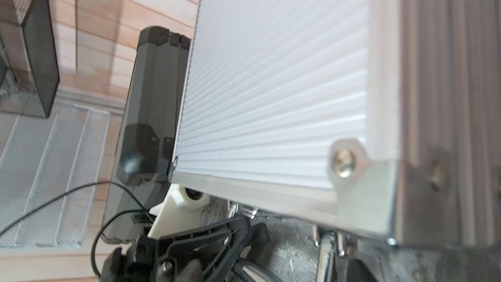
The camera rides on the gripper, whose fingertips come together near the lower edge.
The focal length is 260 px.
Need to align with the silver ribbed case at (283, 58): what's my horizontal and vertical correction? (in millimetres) right 1 mm / up 67 mm
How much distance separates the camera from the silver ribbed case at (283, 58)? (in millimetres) 91 mm
